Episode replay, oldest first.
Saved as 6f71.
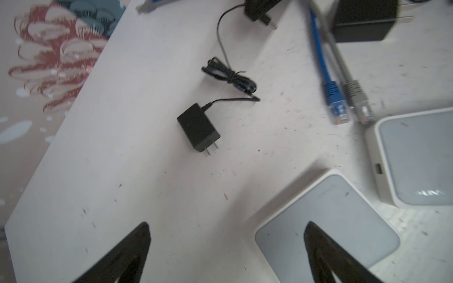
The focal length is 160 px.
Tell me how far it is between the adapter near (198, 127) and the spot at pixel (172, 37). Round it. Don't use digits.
seven inches
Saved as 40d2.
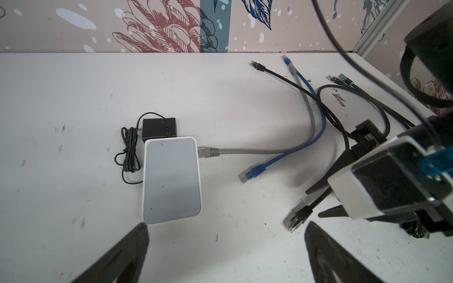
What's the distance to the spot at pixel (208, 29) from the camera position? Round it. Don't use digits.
eighteen inches
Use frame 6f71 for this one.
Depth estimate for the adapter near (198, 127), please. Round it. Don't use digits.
eight inches
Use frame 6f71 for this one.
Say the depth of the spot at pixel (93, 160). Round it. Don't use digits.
twelve inches
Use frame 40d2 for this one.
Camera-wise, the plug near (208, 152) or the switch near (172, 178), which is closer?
the switch
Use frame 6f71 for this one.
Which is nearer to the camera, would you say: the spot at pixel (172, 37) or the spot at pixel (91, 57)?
the spot at pixel (172, 37)
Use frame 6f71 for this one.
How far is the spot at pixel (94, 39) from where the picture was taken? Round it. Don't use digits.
fifteen inches
